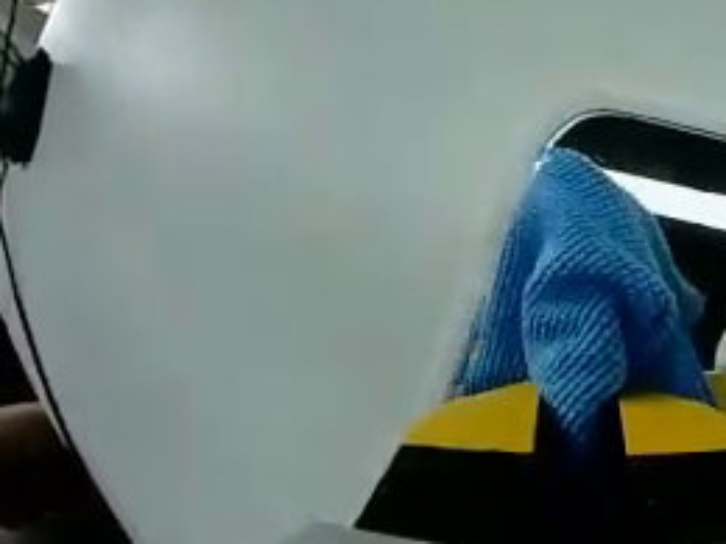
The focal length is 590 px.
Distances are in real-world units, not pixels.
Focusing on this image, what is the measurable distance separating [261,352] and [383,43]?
0.119 meters

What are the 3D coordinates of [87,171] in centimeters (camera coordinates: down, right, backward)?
(-5.1, -18.0, -34.6)

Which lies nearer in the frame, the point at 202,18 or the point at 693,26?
the point at 693,26

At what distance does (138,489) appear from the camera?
274 millimetres

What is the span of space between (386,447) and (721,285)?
0.350 ft

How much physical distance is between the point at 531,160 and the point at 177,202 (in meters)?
0.173

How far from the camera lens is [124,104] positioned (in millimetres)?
323

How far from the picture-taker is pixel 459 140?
0.167m

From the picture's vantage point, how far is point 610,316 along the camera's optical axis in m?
0.099

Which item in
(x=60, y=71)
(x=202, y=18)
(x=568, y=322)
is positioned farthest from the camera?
(x=60, y=71)

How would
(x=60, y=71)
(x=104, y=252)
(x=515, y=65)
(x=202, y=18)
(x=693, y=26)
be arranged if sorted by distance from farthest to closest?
(x=60, y=71)
(x=104, y=252)
(x=202, y=18)
(x=515, y=65)
(x=693, y=26)

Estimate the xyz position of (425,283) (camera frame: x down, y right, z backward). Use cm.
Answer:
(0.3, 1.8, -17.0)

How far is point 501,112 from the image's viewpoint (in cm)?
15.9

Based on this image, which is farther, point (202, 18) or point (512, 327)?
point (202, 18)

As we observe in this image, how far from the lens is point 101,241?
0.317m

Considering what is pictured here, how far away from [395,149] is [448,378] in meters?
0.072

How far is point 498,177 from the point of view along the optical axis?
15.7 centimetres

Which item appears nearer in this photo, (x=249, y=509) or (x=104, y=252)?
(x=249, y=509)

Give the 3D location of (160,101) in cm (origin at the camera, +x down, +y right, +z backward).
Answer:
(-8.1, -11.1, -29.1)

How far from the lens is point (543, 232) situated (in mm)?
115

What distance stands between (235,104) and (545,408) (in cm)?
19.4

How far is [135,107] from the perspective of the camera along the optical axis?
1.021ft

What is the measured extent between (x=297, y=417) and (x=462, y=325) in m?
0.074
